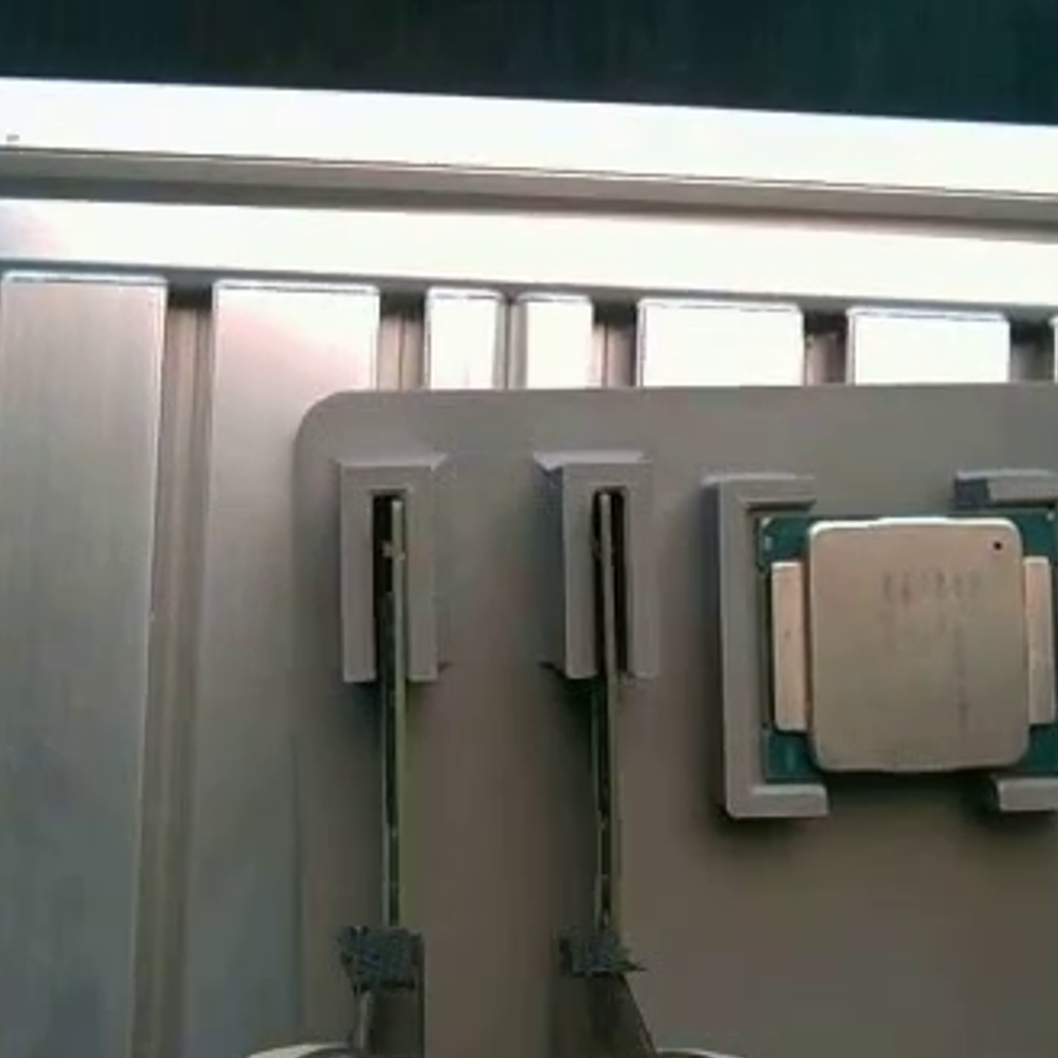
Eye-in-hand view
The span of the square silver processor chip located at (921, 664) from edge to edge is 3.8 cm.
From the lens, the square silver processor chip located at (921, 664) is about 21.5 cm away.
